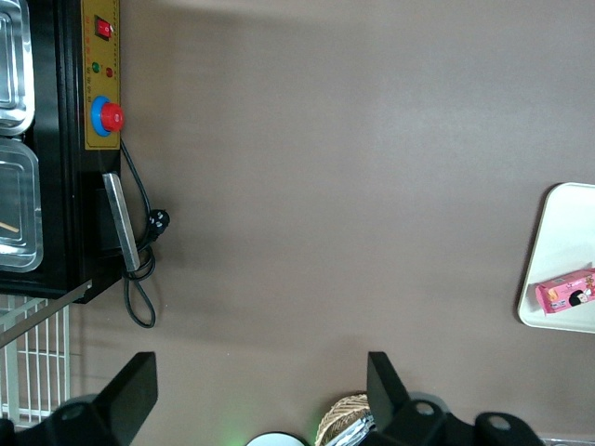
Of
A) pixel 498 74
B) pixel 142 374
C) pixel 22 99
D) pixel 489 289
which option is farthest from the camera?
pixel 489 289

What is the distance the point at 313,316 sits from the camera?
0.650 m

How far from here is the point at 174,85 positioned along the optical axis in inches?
22.37

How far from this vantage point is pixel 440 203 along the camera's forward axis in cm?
59.7

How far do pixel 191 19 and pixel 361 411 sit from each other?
730 millimetres

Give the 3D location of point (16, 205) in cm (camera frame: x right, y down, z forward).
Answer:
(-36.8, -2.9, 46.4)

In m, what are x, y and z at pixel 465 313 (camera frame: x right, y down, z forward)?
(0.294, 0.153, 0.639)

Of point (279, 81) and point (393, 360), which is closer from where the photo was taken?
point (279, 81)

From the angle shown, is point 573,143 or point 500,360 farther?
point 500,360

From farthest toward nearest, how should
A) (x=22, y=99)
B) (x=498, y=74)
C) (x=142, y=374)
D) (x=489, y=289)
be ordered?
(x=489, y=289) > (x=498, y=74) > (x=22, y=99) > (x=142, y=374)

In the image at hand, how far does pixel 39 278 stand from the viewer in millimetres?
476

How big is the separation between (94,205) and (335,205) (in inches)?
14.26

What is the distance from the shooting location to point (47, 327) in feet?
2.163

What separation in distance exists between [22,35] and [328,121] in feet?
1.323

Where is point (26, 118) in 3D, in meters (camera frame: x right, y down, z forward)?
(-0.333, -0.133, 0.436)

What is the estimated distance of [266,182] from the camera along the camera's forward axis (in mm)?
597

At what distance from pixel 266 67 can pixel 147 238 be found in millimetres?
334

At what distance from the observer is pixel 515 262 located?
2.022 ft

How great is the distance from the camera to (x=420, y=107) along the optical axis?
565 millimetres

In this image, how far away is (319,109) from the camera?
0.571 meters

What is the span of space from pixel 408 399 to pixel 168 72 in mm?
597

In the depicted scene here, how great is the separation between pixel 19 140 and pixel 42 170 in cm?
4.5

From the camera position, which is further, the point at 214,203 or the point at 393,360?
the point at 393,360
